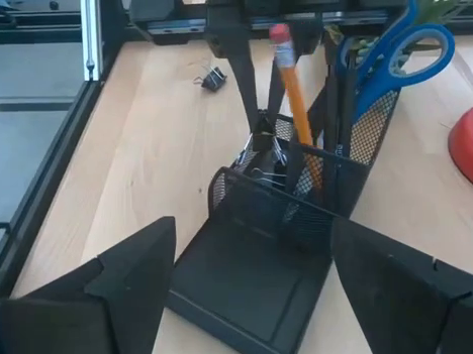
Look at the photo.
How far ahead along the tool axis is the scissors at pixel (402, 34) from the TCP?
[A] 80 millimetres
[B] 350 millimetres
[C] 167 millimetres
[C] 167 millimetres
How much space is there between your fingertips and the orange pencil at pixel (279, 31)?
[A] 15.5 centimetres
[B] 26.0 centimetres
[A] 15.5 centimetres
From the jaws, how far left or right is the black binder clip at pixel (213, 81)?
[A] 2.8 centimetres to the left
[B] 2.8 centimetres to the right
[A] 2.8 centimetres to the left
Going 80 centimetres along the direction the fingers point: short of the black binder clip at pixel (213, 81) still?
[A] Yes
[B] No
[B] No
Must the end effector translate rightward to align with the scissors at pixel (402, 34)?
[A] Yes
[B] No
[A] Yes
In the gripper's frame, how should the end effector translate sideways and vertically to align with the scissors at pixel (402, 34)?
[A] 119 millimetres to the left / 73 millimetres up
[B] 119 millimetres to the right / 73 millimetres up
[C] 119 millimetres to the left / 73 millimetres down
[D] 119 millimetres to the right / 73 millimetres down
[B] 119 millimetres to the right / 73 millimetres up
